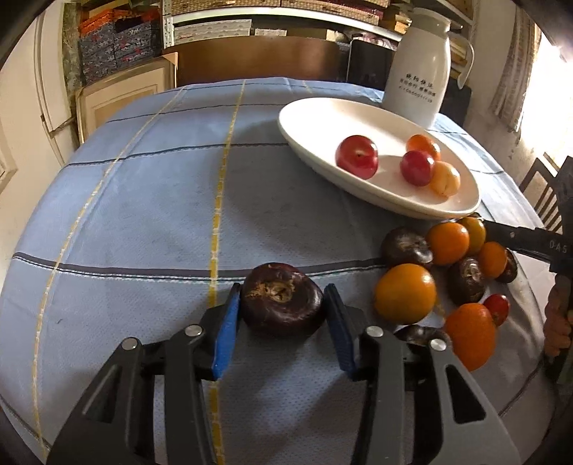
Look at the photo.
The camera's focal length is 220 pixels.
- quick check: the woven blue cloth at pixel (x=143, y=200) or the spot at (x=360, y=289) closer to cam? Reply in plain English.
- Between the woven blue cloth at pixel (x=143, y=200) and the spot at (x=360, y=289), the one that comes first in depth is the spot at (x=360, y=289).
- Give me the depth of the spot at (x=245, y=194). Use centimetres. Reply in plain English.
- In camera coordinates, the spot at (x=245, y=194) has a depth of 18.6 cm.
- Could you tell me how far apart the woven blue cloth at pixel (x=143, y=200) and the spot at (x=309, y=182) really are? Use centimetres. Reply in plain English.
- The woven blue cloth at pixel (x=143, y=200) and the spot at (x=309, y=182) sit about 15.9 cm from each other.
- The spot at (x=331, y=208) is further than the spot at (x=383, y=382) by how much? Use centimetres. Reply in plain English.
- The depth gap between the spot at (x=383, y=382) and the farther spot at (x=331, y=208) is 13.1 cm.
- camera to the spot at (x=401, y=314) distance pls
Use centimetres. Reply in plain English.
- The range from the camera to the spot at (x=401, y=314) is 10.3 cm.
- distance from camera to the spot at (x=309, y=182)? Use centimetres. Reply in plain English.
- Seen from the camera, the spot at (x=309, y=182) lies at a depth of 20.2 cm.
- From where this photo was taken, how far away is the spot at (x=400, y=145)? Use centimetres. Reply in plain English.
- The estimated depth of the spot at (x=400, y=145) from the camera is 27.3 cm.
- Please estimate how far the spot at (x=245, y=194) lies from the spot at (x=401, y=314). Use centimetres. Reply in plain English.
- Taking depth into account, the spot at (x=245, y=194) and the spot at (x=401, y=314) are 15.0 cm apart.
